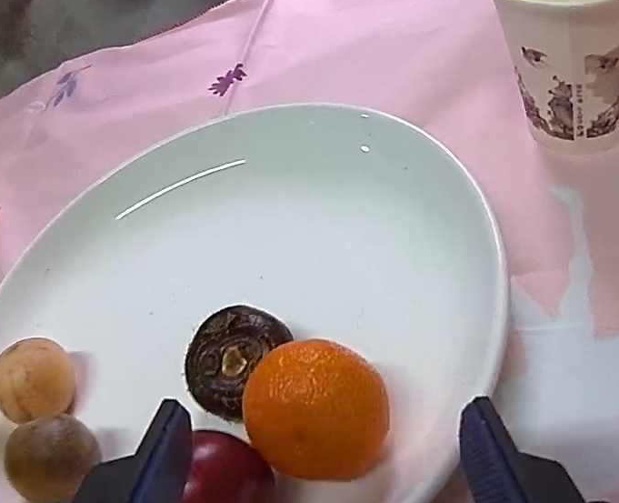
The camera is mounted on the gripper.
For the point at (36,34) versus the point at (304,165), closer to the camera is the point at (304,165).
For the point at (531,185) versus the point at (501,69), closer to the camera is the point at (531,185).
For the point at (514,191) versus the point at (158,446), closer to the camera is the point at (158,446).
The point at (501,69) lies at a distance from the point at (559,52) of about 94 mm.
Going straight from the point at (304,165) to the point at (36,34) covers 983 mm.
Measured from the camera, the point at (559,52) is 198 mm away.
